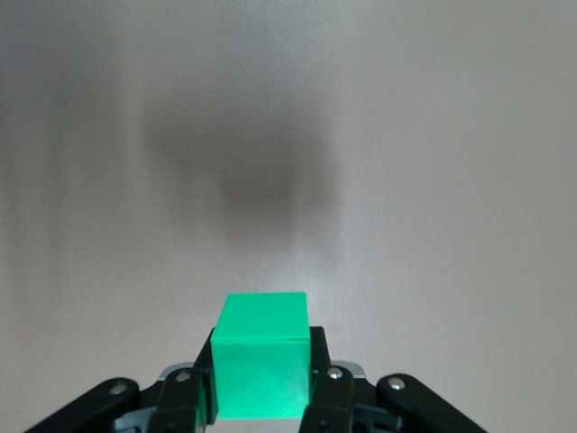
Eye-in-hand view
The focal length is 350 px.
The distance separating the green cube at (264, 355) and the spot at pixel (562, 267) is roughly two hundred seventy-four millimetres.
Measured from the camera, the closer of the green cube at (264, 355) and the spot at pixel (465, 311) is the green cube at (264, 355).
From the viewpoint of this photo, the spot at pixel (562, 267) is two hundred seventy-six millimetres away.
